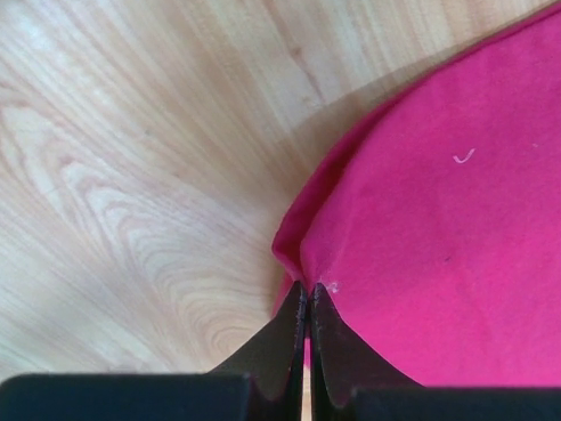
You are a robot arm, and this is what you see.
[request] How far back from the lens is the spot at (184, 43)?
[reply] about 14 cm
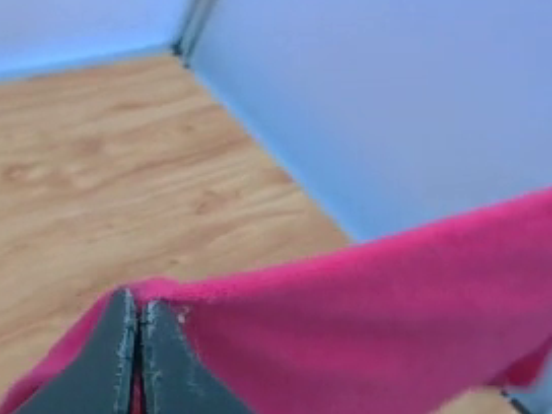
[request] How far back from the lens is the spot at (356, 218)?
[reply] about 113 cm
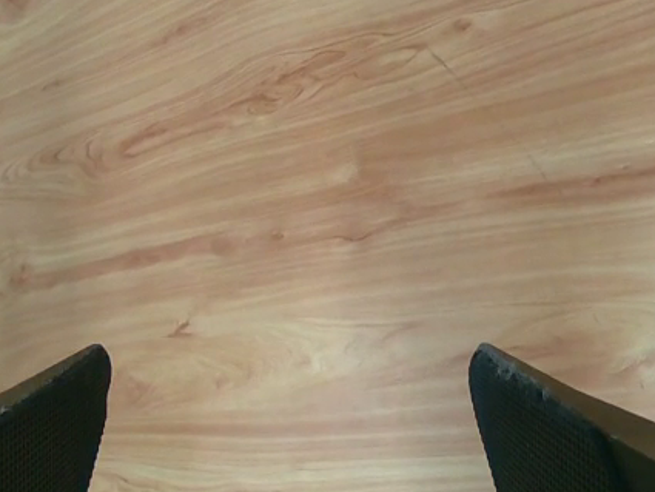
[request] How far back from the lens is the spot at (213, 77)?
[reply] about 46 cm
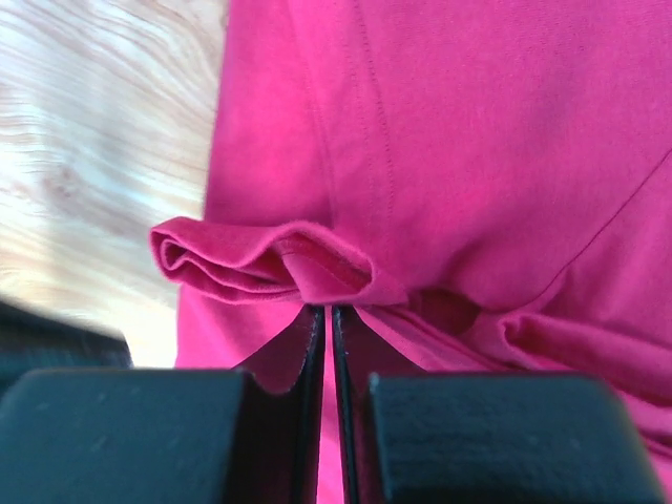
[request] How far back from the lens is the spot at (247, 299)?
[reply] about 16 cm
